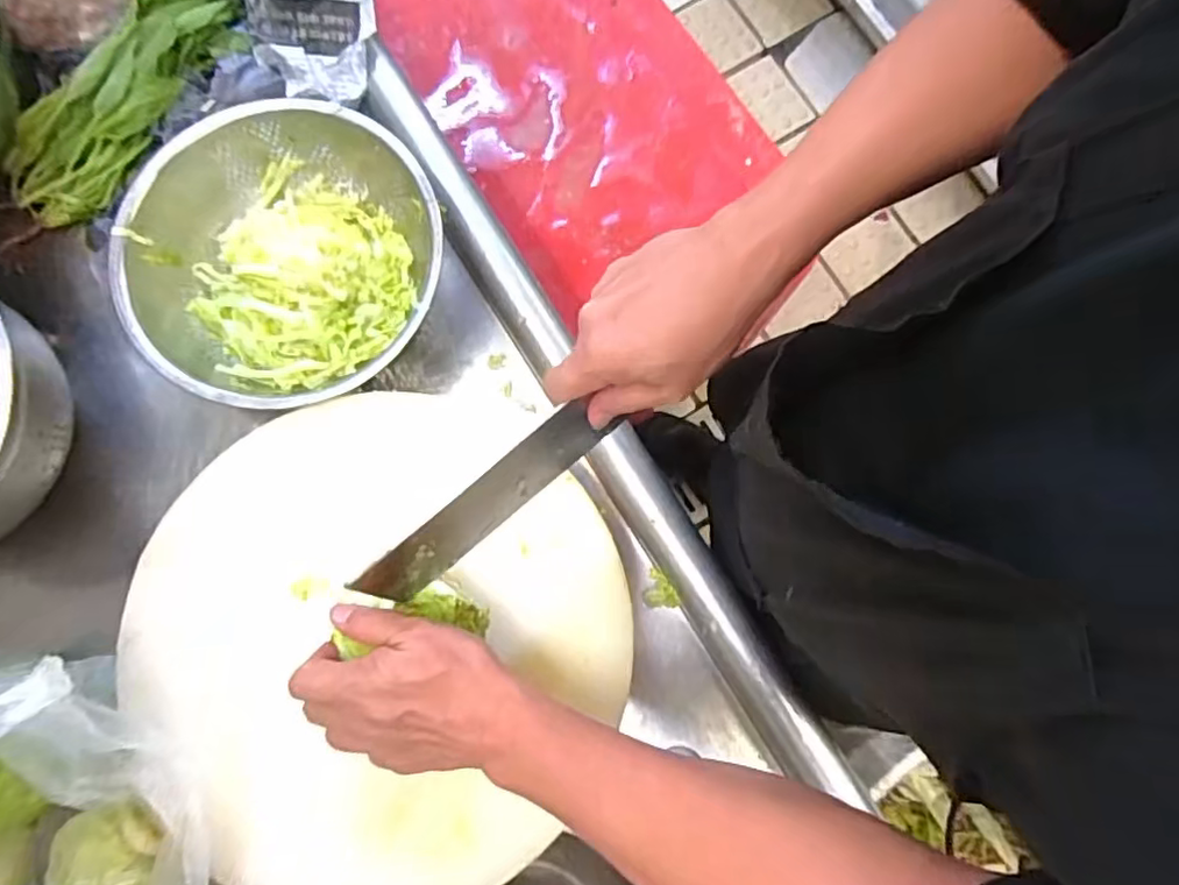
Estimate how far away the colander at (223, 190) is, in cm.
59.0
